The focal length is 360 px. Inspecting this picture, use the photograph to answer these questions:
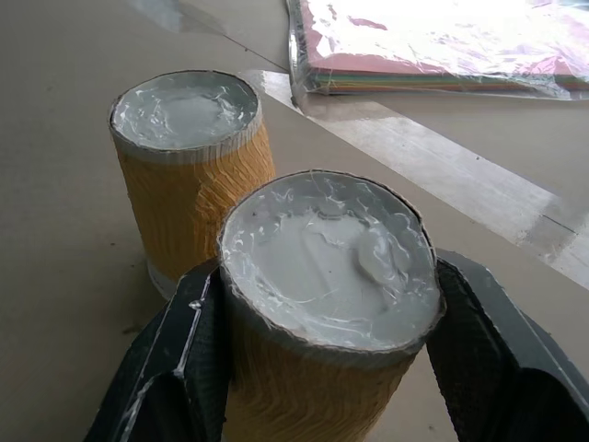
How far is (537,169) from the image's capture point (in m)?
0.222

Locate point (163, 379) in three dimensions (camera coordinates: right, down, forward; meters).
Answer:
(-0.021, 0.026, 0.058)

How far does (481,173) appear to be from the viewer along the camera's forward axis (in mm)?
220

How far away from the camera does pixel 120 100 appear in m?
0.124

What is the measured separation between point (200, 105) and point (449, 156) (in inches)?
6.71

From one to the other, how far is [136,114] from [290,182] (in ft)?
0.202

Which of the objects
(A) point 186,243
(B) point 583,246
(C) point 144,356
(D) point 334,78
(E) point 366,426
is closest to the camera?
(C) point 144,356

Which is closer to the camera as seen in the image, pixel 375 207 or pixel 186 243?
pixel 375 207

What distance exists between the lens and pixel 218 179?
11.5 centimetres

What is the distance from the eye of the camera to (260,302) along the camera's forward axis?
0.072m

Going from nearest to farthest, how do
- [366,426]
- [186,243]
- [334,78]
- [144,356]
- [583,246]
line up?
[144,356] → [366,426] → [186,243] → [583,246] → [334,78]

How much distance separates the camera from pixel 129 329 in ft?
0.492

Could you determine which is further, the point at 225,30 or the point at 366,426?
the point at 225,30

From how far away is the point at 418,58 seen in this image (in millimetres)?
291

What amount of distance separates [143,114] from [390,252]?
0.092 meters

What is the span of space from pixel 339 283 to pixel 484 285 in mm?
29

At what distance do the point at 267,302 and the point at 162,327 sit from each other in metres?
0.020

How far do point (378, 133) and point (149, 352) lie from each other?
21.9cm

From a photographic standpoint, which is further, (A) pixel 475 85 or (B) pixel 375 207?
(A) pixel 475 85

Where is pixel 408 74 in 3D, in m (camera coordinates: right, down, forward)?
(0.091, -0.113, 0.278)

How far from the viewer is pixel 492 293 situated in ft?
0.234

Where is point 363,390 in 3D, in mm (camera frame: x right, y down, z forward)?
(15, 35, 73)

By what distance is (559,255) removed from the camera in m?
0.178
